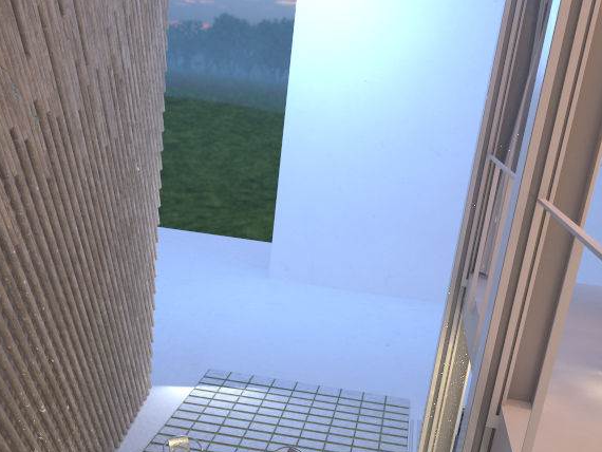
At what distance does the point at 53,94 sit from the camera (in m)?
3.40

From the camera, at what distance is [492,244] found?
3814mm

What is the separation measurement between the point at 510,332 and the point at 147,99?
355 cm

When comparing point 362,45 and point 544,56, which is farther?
point 362,45

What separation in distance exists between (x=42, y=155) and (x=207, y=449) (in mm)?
2444

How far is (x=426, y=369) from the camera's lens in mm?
7513

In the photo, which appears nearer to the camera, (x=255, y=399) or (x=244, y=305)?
(x=255, y=399)

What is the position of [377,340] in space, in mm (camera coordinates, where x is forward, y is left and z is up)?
(8278, -722, -1049)

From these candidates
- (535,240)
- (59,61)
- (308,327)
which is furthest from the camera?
(308,327)

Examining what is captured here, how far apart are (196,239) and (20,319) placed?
367 inches

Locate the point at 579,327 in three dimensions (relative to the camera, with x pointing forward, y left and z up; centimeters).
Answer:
(313, -98, -35)

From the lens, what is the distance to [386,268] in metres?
10.3

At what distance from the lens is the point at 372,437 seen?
5682mm

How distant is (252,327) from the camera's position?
8202 millimetres

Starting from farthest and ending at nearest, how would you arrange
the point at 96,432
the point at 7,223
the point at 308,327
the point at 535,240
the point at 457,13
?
1. the point at 457,13
2. the point at 308,327
3. the point at 96,432
4. the point at 7,223
5. the point at 535,240

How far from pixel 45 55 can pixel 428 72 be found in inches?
280

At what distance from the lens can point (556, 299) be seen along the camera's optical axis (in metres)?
2.16

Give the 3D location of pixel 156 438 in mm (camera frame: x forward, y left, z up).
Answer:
(5226, 887, -1261)

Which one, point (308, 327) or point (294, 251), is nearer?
point (308, 327)

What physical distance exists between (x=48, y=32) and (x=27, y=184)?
0.50m

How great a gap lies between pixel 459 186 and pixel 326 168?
146cm

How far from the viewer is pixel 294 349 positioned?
7.65 m

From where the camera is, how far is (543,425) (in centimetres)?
203
